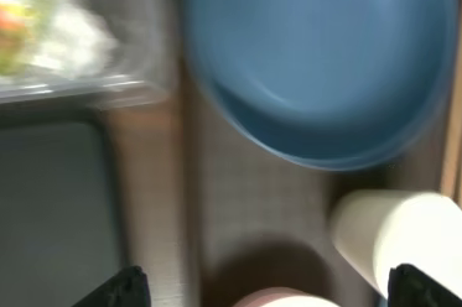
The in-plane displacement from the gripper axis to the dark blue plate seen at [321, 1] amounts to 4.4 cm right and 3.3 cm up.
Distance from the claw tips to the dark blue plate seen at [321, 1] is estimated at 26.9 cm.
